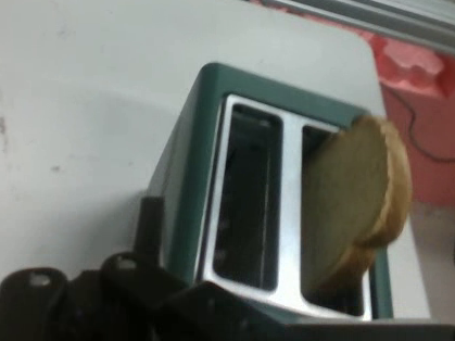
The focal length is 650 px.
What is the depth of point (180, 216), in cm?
35.4
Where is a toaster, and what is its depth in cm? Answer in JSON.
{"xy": [188, 173], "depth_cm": 37.6}
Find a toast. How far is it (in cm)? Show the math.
Location: (357, 201)
Endpoints: (356, 120), (356, 286)
Span in pixels = 286 - 120 = 166 px
Real span ≈ 9.9 cm
Depth = focal length · real span / span in pixels = 650 · 9.9 / 166 = 38.8 cm
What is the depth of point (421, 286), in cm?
57.0
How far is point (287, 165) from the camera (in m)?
0.397
